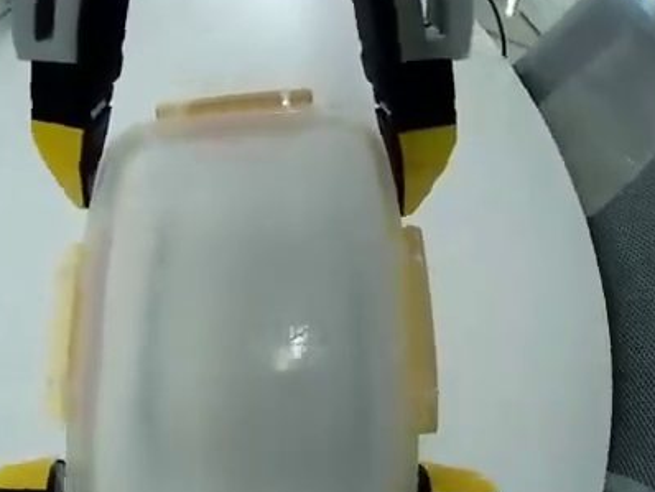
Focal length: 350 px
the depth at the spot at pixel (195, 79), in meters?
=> 0.229
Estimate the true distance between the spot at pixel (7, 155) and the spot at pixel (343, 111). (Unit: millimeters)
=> 276
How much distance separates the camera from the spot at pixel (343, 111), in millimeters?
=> 221
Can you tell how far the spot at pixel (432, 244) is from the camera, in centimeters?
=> 18.8
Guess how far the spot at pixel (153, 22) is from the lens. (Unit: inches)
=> 10.6
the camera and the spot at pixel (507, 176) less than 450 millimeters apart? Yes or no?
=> yes
